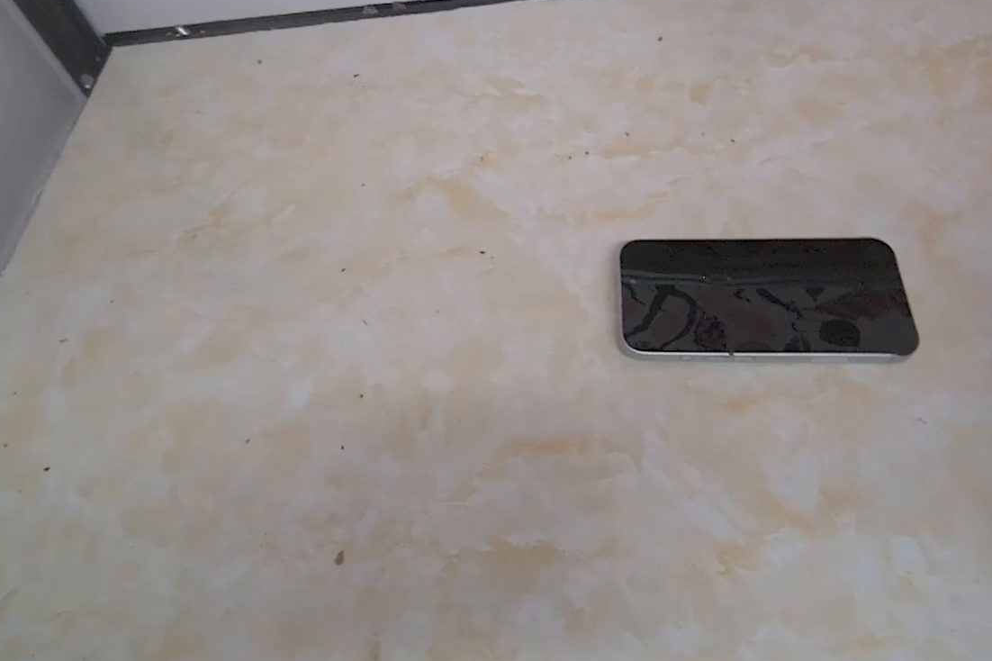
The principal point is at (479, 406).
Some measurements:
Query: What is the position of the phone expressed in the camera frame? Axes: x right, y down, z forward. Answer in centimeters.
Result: (14.6, -4.4, 32.0)
